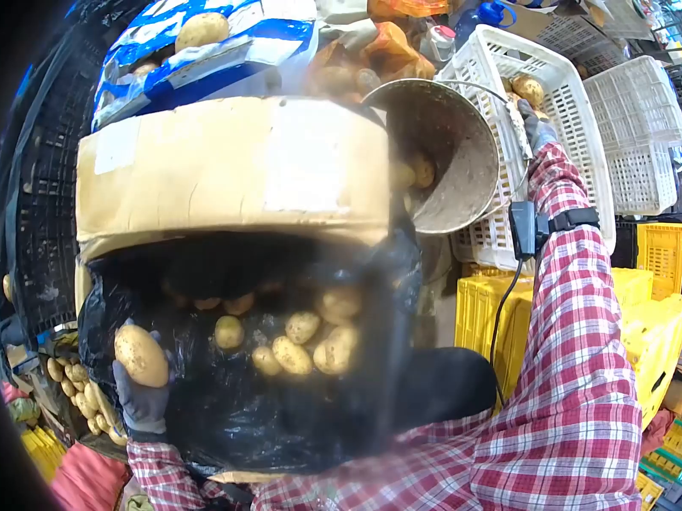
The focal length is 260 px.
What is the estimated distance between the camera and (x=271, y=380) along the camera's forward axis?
0.50 m

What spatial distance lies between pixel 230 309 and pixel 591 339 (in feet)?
2.02

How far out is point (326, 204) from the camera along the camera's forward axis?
256 mm

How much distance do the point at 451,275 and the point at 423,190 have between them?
239 mm

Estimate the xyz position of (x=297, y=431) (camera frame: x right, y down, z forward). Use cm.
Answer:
(-8.1, 28.2, 35.3)

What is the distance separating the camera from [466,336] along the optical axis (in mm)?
517

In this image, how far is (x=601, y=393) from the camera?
9.0 cm

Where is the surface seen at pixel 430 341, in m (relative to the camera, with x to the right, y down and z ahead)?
(0.232, 0.231, 0.643)

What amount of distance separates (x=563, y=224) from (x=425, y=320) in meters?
0.47

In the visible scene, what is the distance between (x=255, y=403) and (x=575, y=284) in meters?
0.55

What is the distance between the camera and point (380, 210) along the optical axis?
0.27m

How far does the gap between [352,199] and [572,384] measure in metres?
0.26

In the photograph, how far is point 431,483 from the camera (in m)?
0.13

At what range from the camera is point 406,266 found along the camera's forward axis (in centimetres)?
27.0

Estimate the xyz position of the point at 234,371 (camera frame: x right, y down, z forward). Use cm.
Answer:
(-25.7, 26.4, 53.4)

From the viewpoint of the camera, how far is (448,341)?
0.65 m

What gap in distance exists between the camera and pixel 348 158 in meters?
0.26

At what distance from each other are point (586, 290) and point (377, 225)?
0.22 m
